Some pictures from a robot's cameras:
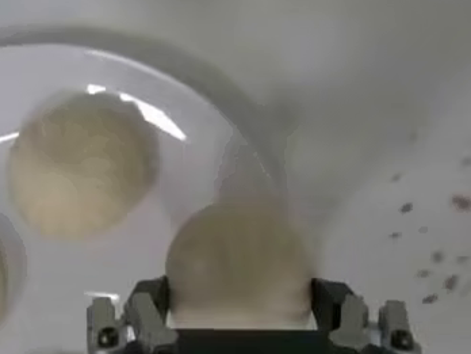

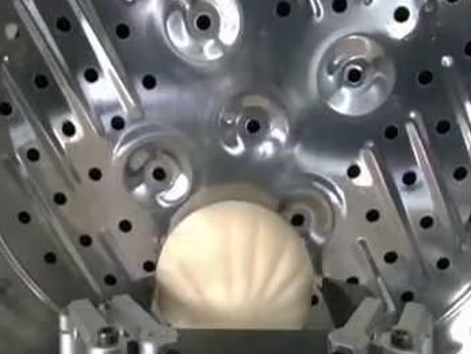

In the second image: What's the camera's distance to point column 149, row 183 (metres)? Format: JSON {"answer_m": 0.217}
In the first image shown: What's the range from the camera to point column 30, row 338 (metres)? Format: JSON {"answer_m": 0.303}
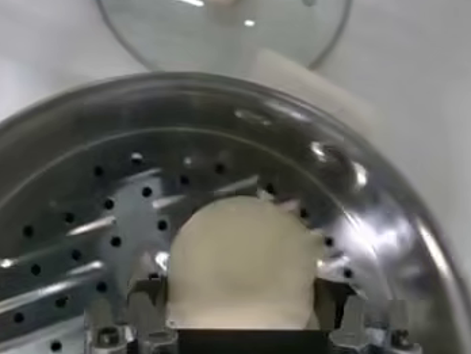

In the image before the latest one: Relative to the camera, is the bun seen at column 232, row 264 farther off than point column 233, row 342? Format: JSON {"answer": true}
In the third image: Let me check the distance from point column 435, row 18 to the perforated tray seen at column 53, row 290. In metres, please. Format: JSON {"answer_m": 0.482}
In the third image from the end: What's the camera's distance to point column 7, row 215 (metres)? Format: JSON {"answer_m": 0.303}
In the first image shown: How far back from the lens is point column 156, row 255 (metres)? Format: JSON {"answer_m": 0.317}
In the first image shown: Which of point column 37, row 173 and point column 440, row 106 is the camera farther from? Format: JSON {"answer": "point column 440, row 106"}
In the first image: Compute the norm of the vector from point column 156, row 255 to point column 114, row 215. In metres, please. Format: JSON {"answer_m": 0.042}
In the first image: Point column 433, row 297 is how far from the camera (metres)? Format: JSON {"answer_m": 0.347}
